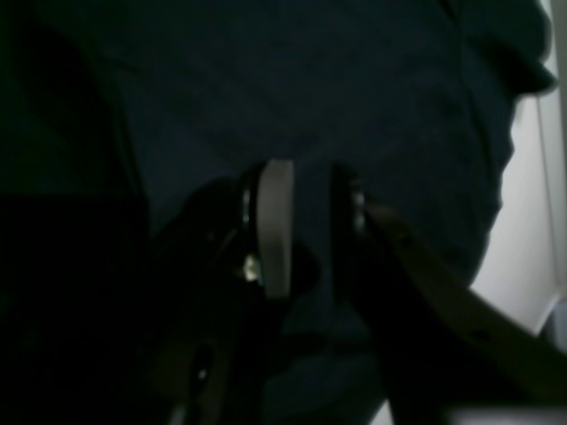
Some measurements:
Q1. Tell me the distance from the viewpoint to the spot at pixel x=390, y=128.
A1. 20 centimetres

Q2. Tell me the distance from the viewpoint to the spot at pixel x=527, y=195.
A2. 34 centimetres

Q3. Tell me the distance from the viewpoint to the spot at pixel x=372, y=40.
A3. 19 centimetres

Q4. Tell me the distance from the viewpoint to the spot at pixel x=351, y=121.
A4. 18 centimetres

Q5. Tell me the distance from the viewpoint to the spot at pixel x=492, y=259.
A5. 31 centimetres

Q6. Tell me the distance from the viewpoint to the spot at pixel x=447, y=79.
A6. 23 centimetres

